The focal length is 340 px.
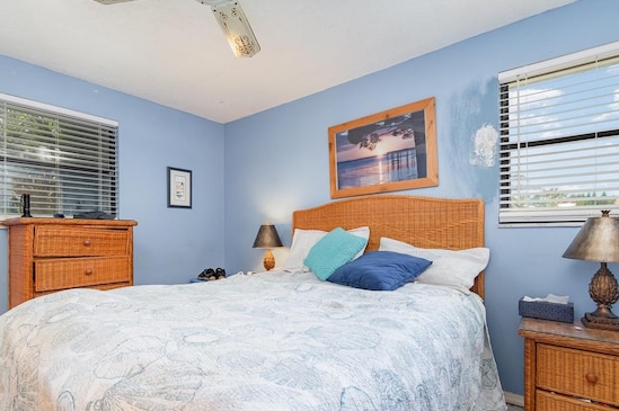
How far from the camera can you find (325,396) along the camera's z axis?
2.44 ft

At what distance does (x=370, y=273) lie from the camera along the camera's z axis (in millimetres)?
2048

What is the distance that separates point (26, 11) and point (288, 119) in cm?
221

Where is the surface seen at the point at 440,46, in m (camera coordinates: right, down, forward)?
(0.98, -1.20, 2.66)

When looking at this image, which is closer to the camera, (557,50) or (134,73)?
(557,50)

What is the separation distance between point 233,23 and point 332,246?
156cm

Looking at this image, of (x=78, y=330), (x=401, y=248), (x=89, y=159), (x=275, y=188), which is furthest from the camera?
(x=275, y=188)

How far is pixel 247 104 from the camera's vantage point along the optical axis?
367 cm

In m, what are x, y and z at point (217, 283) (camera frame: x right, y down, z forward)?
(-0.64, 0.54, 2.31)

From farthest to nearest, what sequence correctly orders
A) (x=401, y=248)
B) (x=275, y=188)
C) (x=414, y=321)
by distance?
(x=275, y=188)
(x=401, y=248)
(x=414, y=321)

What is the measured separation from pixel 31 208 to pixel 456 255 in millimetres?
3300

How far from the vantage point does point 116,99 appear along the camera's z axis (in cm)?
324

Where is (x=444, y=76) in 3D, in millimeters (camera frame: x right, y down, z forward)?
(1020, -977, 2660)

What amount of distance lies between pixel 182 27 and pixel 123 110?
1.44m

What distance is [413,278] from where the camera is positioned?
2.16 metres

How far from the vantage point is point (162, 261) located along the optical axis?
3.52 meters

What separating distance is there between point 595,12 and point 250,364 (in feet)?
8.93

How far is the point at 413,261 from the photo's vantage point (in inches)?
86.9

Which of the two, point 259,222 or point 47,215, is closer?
point 47,215

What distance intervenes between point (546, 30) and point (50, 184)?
153 inches

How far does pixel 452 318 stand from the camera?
1567 mm

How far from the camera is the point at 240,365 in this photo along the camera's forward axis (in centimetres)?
82

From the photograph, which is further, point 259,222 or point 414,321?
point 259,222
